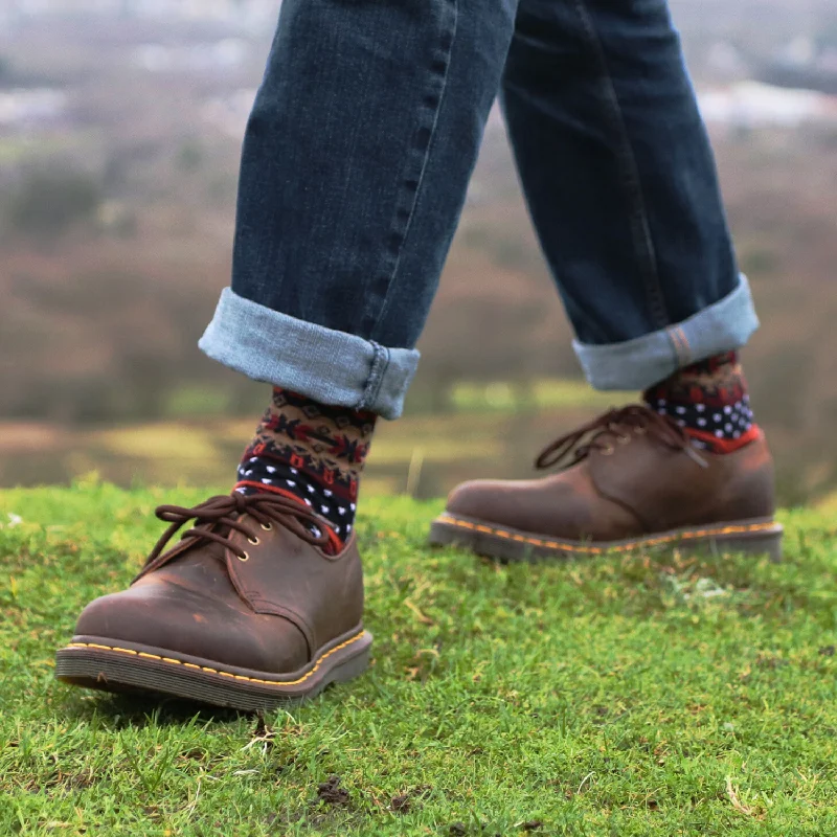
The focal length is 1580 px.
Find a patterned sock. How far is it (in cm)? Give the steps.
Position in the image: (311, 456)
Edge pixels: (267, 410), (355, 511)
Span in pixels = √((355 - 267)² + (511 - 410)²) = 134 px
Physical span ≈ 9.5 cm
Distance from the camera = focal length · physical span / span in pixels = 1580 · 9.5 / 134 = 112.0 cm
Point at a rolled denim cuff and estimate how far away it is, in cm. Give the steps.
Position in the image: (309, 357)
Edge pixels: (208, 325), (407, 388)
Span in pixels = √((407 - 208)² + (388 - 325)²) = 209 px
Physical span ≈ 14.3 cm
Distance from the camera = focal length · physical span / span in pixels = 1580 · 14.3 / 209 = 108.1 cm
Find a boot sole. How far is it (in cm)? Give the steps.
Position in the image: (568, 548)
Edge pixels: (430, 539), (778, 539)
Span in pixels = 778 - 430 = 348 px
Physical span ≈ 30.8 cm
Distance from the camera = focal length · physical span / span in pixels = 1580 · 30.8 / 348 = 139.8 cm
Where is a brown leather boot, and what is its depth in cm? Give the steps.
Position in the image: (621, 496)
Edge pixels: (433, 524), (772, 483)
Span in pixels = √((772 - 433)² + (524 - 483)²) = 341 px
Physical span ≈ 30.4 cm
Distance from the camera = focal length · physical span / span in pixels = 1580 · 30.4 / 341 = 140.9 cm
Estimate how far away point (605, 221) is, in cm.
138.5
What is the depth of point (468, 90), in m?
1.10
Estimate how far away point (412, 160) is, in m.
1.09
